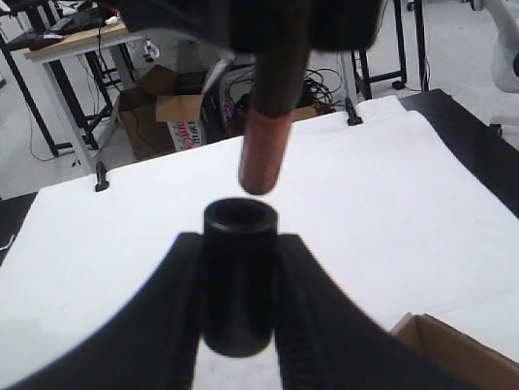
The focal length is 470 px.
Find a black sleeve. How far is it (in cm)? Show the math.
Location: (238, 279)
Edge pixels: (236, 357), (241, 198)
Apparent span = sqrt((241 - 236)^2 + (357 - 198)^2) = 159 px
Actual span ≈ 3.6 cm
Distance from the camera = focal length * actual span / apparent span = 470 * 3.6 / 159 = 10.6 cm
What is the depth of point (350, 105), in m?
0.764
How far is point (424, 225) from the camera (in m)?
0.505
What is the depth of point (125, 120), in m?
2.332
